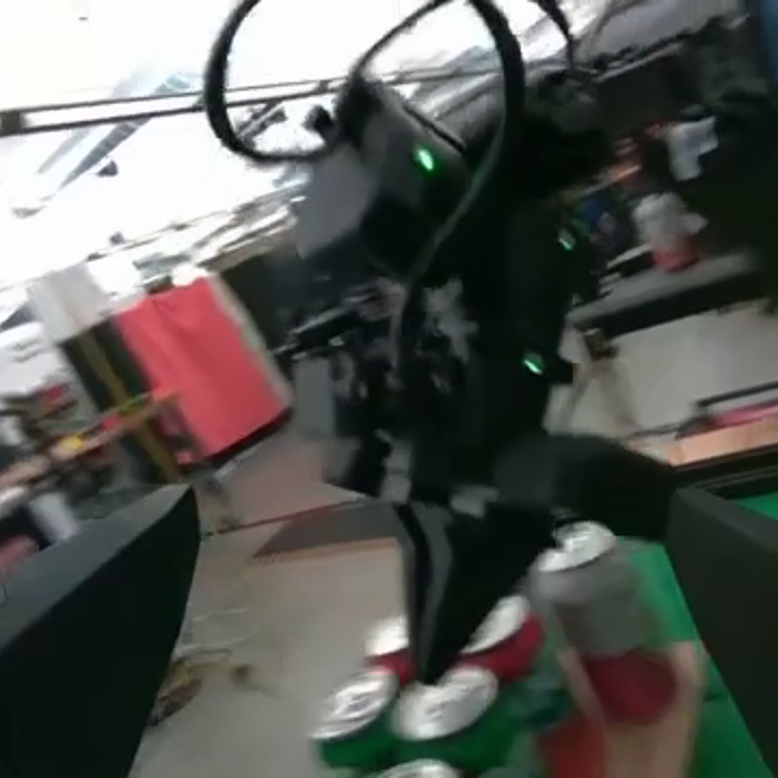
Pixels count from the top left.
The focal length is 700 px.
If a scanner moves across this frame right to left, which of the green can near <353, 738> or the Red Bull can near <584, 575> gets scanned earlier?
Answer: The Red Bull can.
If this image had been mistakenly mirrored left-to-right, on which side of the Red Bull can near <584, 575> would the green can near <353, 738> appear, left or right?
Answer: Right.
